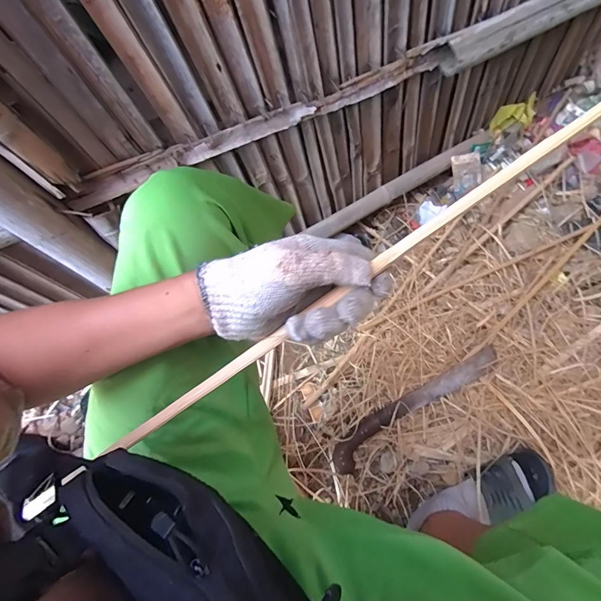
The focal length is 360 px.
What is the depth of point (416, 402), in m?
0.725
